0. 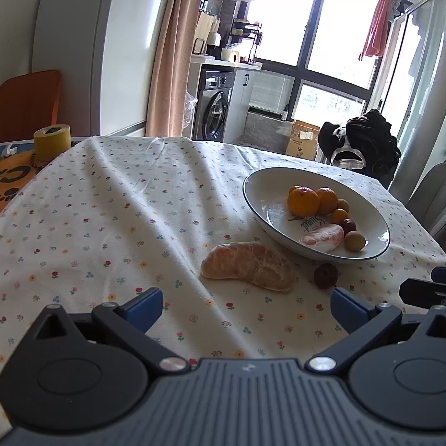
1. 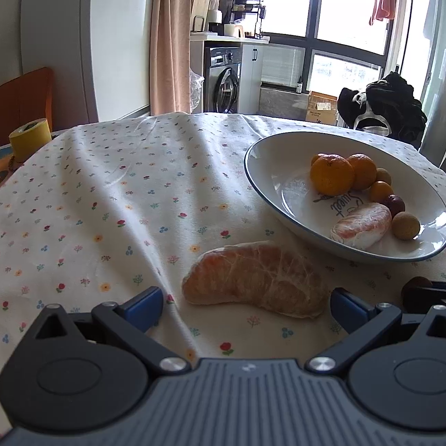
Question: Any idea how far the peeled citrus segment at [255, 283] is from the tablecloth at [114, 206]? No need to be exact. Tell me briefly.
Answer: approx 14 centimetres

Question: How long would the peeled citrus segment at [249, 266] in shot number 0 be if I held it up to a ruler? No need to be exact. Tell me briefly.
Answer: Best guess, 9 centimetres.

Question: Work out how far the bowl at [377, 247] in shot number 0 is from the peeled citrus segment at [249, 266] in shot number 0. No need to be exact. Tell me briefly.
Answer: 17 centimetres or so.

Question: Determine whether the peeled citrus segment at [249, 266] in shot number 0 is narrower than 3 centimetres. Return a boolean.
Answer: false

